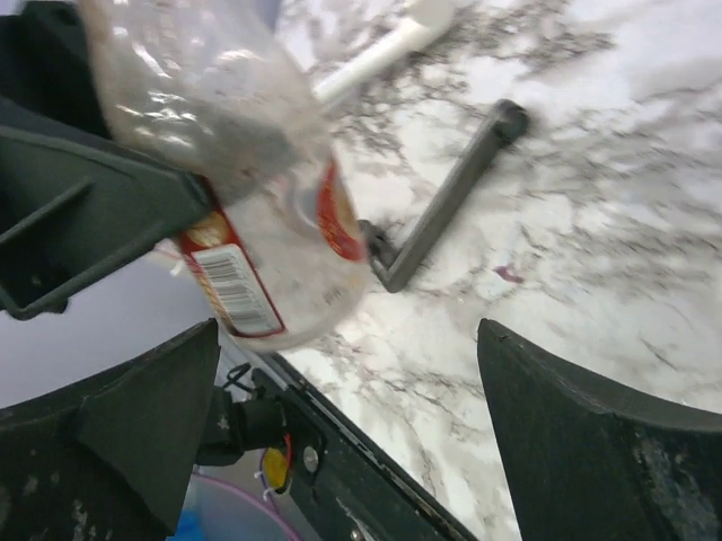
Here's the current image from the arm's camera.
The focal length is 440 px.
If I exchange the positions of the white tube @ column 426, row 21 and the bottle @ column 199, row 89, which way does the white tube @ column 426, row 21 travel in this photo, left or right?
left

Would a person facing the camera see the bottle @ column 199, row 89 to the right of the white tube @ column 426, row 21?
yes

